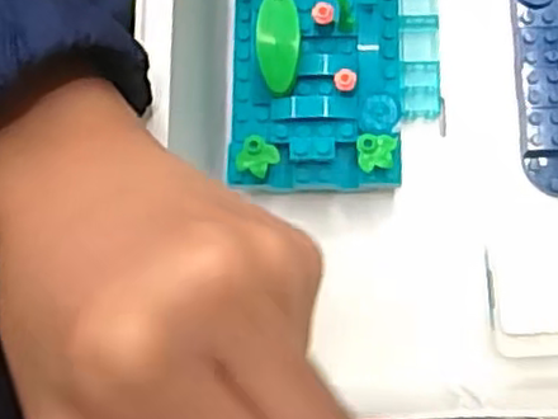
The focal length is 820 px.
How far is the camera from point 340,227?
1.044 feet

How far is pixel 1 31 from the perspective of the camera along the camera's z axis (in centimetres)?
21.6

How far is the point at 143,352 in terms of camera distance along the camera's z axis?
0.525ft

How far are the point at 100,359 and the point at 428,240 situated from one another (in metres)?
0.177

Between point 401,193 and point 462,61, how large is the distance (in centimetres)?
6.0

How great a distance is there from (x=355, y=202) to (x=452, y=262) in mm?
43

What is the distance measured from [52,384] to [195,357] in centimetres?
4.2

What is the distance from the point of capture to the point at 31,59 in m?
0.212

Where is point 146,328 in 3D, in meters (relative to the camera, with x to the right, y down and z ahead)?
(-0.024, 0.022, 0.161)

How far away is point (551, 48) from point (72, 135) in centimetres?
17.8

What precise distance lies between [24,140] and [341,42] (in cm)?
12.6

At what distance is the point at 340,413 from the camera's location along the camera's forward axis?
18.8cm

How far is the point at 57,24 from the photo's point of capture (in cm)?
22.0

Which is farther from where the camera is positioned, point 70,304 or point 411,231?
point 411,231

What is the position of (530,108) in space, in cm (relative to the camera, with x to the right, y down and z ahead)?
(9.5, -3.8, 30.0)

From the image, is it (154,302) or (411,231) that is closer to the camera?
(154,302)

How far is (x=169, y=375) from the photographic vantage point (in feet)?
0.532

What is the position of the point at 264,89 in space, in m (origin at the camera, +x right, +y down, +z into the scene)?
(-0.005, -0.045, 0.307)

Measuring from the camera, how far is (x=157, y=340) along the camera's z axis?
0.529 feet

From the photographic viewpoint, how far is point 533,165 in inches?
12.01
